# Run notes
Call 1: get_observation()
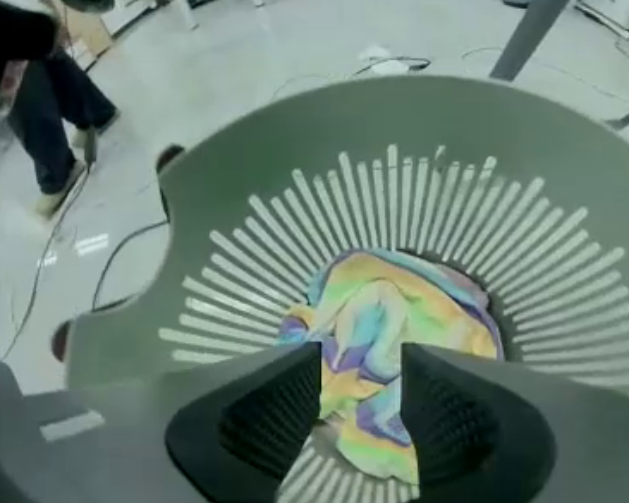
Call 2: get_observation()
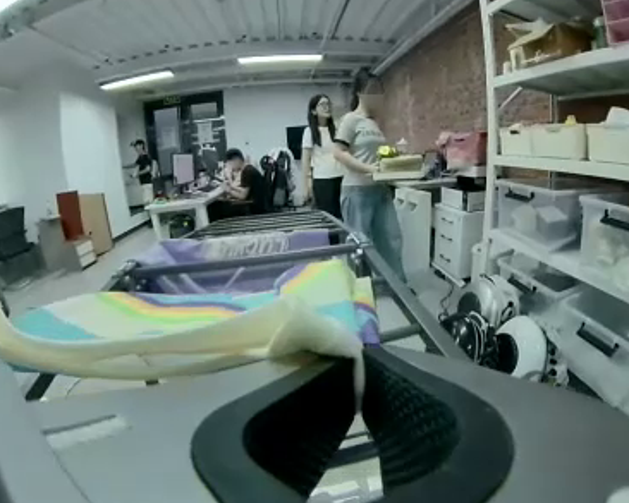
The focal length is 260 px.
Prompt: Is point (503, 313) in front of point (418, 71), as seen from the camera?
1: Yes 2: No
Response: 1

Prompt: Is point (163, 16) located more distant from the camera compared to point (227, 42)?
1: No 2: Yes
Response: 1

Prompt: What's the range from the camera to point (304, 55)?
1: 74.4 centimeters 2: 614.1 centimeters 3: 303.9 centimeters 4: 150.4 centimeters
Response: 3

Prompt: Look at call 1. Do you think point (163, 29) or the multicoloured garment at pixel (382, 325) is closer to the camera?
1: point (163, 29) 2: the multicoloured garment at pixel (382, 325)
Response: 2

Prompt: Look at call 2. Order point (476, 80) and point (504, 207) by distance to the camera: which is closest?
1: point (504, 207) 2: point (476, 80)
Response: 1

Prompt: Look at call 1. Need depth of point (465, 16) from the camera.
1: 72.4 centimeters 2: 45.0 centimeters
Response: 1

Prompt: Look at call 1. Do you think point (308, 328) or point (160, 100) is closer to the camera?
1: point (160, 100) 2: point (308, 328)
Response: 2

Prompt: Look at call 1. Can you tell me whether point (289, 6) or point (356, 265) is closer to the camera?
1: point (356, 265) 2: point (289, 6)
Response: 1

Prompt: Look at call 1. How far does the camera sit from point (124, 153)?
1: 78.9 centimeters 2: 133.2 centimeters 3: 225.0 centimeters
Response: 1

